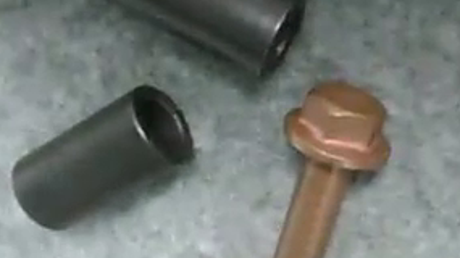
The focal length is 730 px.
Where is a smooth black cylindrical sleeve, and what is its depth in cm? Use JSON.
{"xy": [134, 139], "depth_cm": 14.2}
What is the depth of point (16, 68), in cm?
15.8
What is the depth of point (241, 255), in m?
0.162
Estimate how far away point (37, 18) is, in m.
0.152
